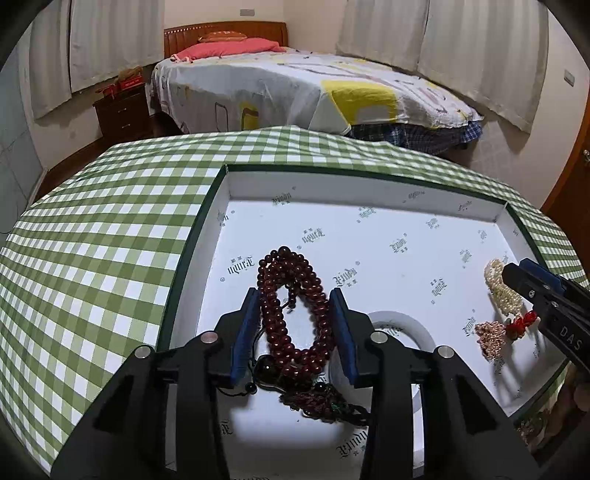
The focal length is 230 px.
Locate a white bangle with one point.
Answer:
[406, 321]

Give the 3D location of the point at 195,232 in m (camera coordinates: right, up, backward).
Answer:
(-0.061, 0.004, -0.130)

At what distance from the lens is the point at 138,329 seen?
0.374ft

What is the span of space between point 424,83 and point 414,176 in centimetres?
131.0

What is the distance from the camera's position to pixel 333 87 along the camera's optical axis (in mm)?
327

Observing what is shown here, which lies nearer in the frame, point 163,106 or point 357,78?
point 357,78

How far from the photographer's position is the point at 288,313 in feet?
0.435

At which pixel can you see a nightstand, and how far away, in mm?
[122,110], 1193 mm

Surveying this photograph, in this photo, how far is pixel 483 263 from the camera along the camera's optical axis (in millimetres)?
168

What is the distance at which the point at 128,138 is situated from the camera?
1390mm

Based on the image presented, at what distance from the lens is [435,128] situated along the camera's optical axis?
619mm

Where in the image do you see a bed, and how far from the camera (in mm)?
(295, 88), 353 mm

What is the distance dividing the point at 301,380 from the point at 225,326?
0.156ft

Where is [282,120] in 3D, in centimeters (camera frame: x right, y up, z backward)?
(-2.6, 23.6, -41.3)

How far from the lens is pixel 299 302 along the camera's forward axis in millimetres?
138

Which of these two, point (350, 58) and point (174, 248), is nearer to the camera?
point (174, 248)

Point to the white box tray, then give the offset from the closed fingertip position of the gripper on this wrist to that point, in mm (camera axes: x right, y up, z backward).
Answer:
[332, 229], offset (30, 42, -51)

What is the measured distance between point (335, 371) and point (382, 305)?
5.9 centimetres

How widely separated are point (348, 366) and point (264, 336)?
0.063 meters

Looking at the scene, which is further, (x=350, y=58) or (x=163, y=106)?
(x=350, y=58)

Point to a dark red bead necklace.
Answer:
(275, 332)

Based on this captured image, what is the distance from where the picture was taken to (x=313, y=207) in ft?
0.647
